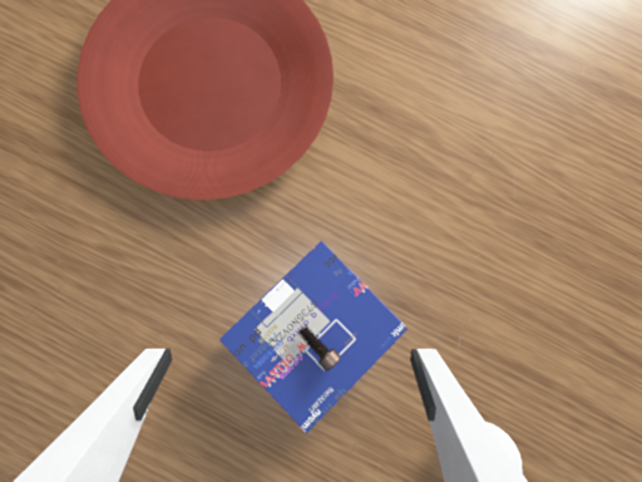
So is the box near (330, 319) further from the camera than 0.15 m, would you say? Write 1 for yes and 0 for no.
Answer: 1
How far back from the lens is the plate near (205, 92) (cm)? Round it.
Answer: 44 cm
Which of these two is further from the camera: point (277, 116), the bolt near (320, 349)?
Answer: point (277, 116)
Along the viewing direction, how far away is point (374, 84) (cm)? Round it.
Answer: 45 cm
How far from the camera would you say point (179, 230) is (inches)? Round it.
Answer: 17 in
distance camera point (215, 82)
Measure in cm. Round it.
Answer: 44 cm
